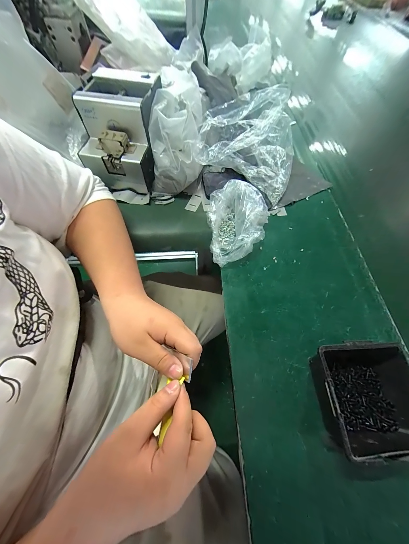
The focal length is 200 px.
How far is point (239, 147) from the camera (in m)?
0.358
